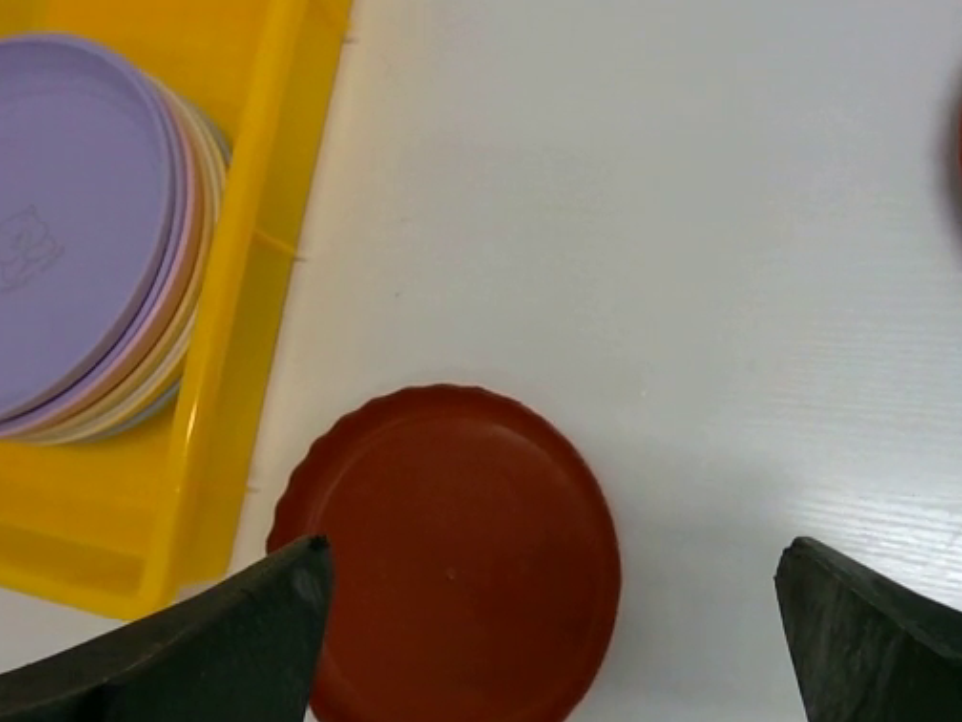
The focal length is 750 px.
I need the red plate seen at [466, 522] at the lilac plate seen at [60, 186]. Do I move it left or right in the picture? left
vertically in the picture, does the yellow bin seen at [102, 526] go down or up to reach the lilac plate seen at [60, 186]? up
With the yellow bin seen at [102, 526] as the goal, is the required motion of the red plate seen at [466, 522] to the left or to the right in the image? left
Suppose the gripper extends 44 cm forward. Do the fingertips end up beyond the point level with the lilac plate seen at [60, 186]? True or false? true
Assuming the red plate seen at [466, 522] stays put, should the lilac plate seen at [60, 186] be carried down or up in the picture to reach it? down
